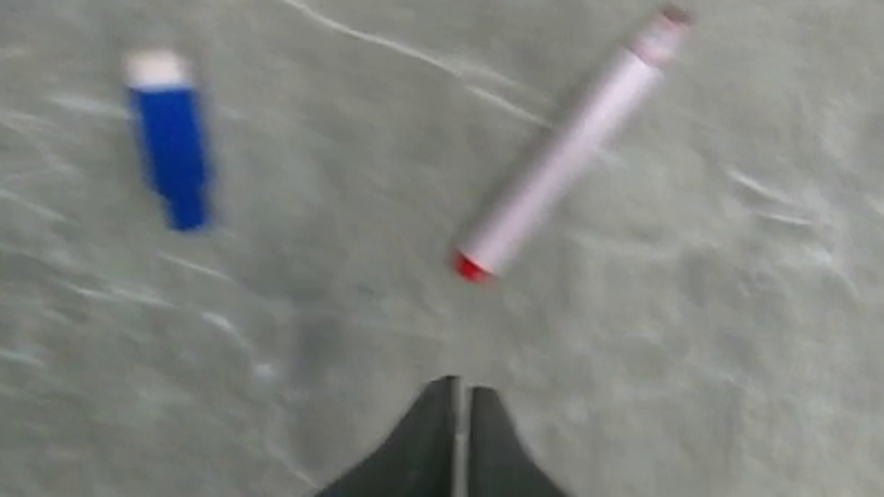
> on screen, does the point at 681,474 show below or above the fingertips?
Below
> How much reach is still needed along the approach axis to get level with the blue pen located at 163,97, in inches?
2.6 inches
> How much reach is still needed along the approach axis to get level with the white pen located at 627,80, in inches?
3.9 inches
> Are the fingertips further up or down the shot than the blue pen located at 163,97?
Down
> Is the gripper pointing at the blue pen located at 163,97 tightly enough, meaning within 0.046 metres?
No
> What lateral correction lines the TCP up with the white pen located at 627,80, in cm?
3.8 centimetres right
